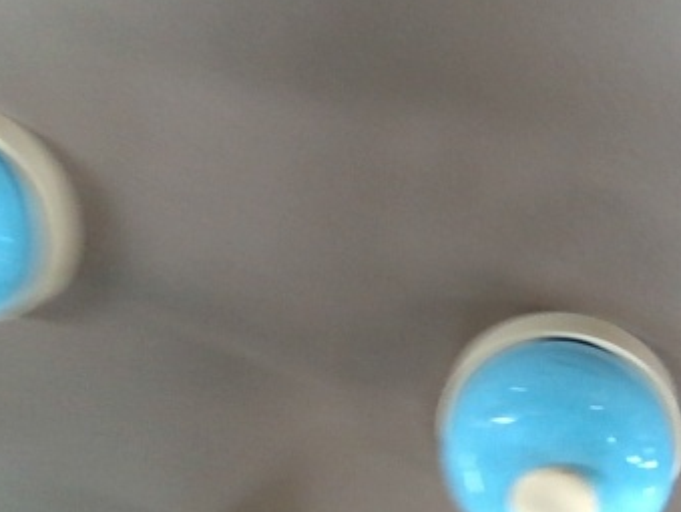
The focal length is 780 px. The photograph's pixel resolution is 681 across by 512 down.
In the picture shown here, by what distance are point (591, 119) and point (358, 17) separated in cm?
6.3

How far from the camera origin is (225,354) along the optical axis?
238mm

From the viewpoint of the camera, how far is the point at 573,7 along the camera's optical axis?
178 mm

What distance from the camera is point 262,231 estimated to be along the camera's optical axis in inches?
8.74

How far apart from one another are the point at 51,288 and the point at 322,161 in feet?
0.320

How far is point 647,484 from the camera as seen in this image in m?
0.180

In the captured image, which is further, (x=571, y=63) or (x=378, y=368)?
(x=378, y=368)

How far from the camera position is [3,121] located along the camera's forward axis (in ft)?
0.767

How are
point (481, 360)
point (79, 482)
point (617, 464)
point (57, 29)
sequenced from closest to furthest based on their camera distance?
point (617, 464) → point (481, 360) → point (57, 29) → point (79, 482)

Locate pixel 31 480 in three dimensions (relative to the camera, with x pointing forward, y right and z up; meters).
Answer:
(0.279, -0.107, -0.078)

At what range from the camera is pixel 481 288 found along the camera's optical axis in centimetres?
20.7

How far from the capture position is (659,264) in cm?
19.0

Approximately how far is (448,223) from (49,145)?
4.71 inches

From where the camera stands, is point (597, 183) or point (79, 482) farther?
point (79, 482)

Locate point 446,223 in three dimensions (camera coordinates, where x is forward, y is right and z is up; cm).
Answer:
(20.4, 2.8, 0.8)

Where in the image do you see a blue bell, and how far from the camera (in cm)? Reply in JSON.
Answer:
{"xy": [561, 432], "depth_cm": 17.9}

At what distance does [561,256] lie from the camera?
0.197m

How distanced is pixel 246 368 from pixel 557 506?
0.334 ft
